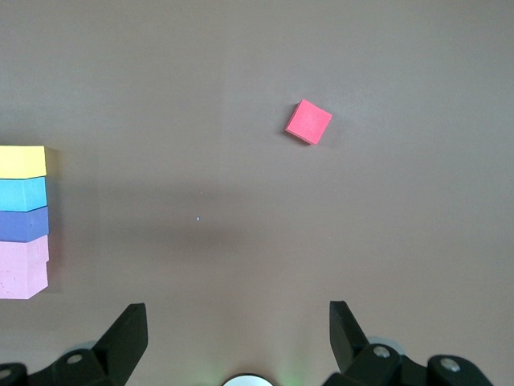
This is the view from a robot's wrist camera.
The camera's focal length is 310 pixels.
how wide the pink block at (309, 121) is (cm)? 6.3 centimetres
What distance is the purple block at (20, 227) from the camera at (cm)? 58.9 centimetres
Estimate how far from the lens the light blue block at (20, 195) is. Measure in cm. 58.0 centimetres
